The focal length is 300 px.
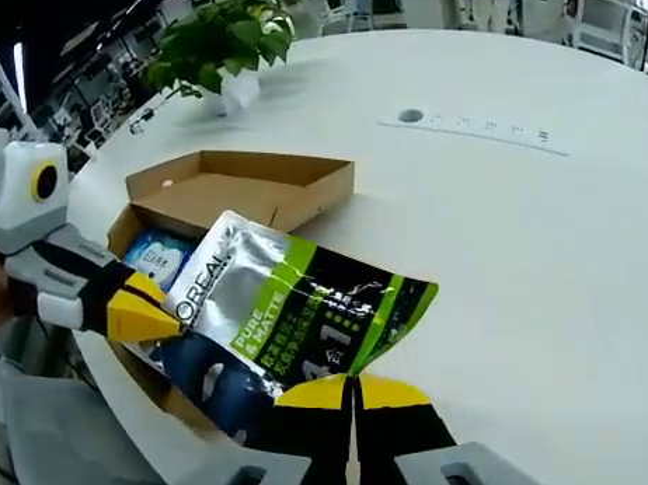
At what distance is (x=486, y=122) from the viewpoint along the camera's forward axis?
37.0cm

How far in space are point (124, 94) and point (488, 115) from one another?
690.2 cm

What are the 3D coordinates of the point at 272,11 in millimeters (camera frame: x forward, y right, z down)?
(523, -133, -530)

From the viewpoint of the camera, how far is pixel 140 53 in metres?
4.532

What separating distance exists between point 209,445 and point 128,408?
14.9cm

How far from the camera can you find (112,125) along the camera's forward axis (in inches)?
156.20

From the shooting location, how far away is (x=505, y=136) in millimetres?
341

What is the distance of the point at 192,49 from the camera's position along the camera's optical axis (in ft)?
1.567

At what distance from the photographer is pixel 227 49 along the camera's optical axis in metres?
0.511

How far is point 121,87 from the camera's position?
4.651 meters

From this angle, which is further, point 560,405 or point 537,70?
point 537,70

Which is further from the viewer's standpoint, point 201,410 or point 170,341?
point 170,341

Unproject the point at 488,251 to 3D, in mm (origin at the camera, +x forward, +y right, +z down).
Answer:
(257, 160, 9)

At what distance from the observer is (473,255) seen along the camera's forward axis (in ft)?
0.853

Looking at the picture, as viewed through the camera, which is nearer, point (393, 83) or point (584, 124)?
point (584, 124)

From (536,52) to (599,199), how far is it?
54.6cm

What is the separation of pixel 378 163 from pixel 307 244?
24.6cm

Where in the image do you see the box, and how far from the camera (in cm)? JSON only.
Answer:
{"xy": [232, 188], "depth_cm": 39.0}
